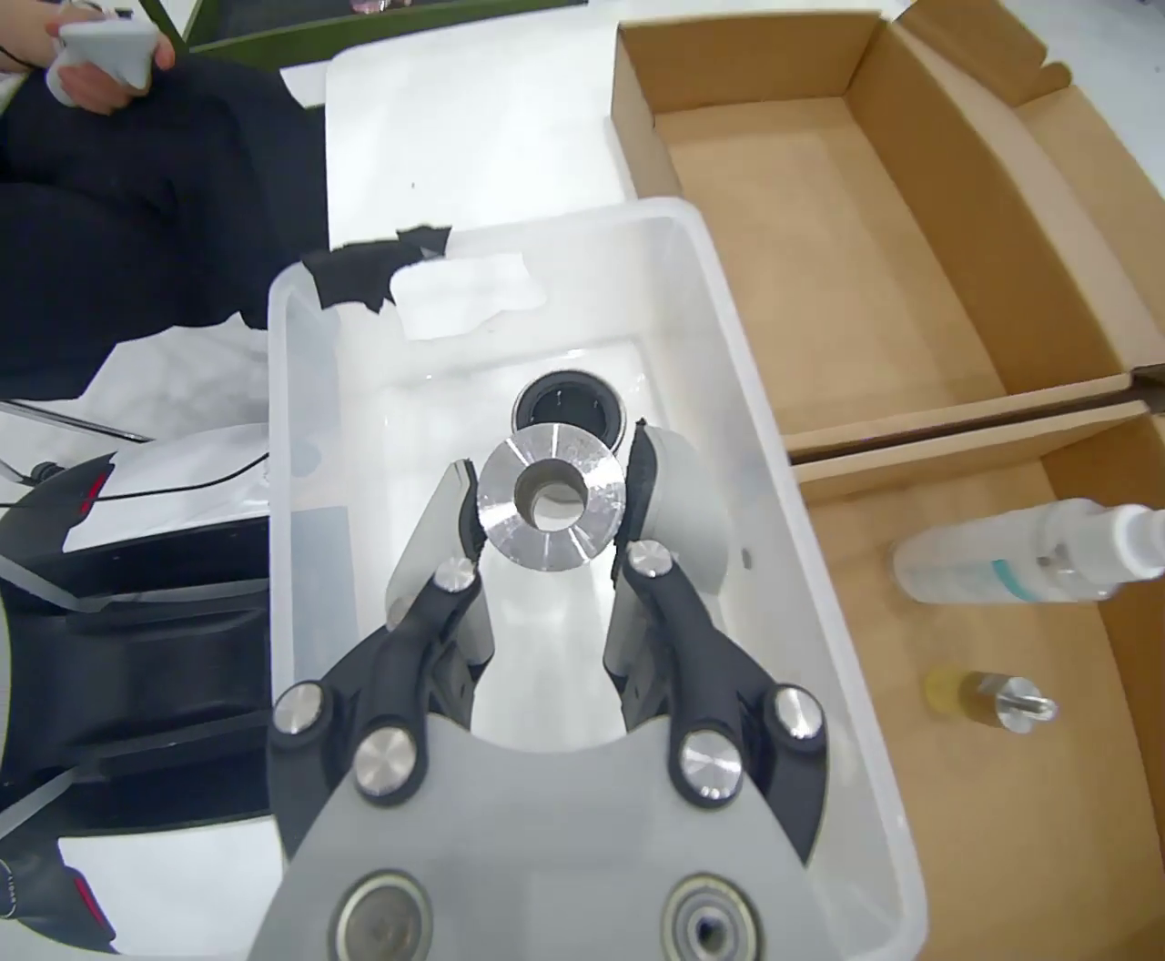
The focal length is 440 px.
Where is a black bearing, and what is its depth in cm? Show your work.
Position in the image: (568, 408)
Edge pixels: (522, 393), (624, 416)
Apparent span = √((624 - 522)² + (416 - 393)²) = 105 px
Physical span ≈ 4.8 cm
Distance from the camera = focal length × physical span / apparent span = 440 × 4.8 / 105 = 20.1 cm
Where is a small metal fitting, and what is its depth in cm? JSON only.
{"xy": [987, 699], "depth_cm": 18.0}
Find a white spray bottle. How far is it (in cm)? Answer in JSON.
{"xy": [1020, 563], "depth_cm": 15.8}
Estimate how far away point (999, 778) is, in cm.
20.1
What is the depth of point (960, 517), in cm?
24.2
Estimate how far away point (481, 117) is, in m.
0.353
